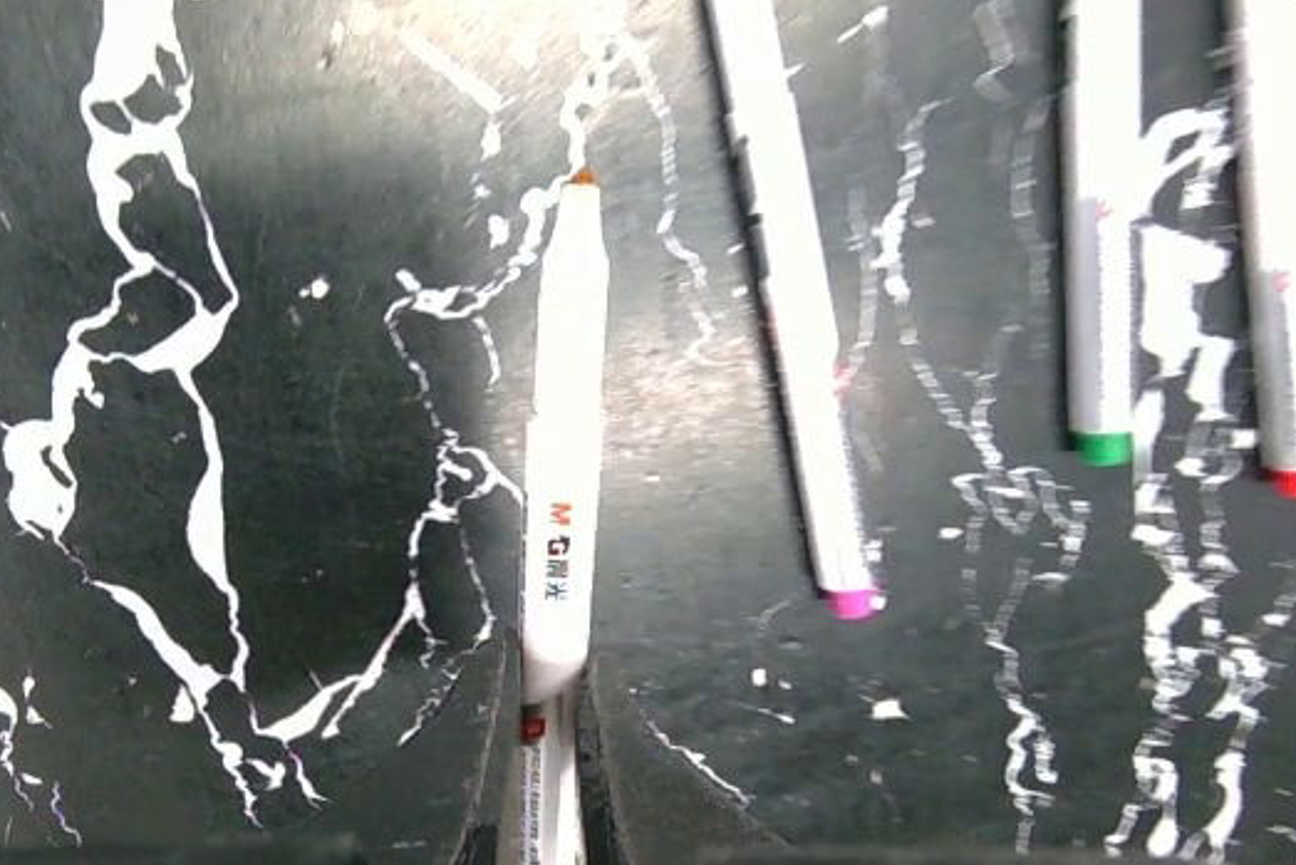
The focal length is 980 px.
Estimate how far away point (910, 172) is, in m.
0.18
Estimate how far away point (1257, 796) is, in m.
0.25
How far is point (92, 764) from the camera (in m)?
0.18
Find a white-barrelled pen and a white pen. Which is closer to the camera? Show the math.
White-barrelled pen: pixel (1106, 400), depth: about 19.1 cm
White pen: pixel (764, 122), depth: about 16.2 cm
Compare the depths: 16.2 < 19.1
Answer: white pen
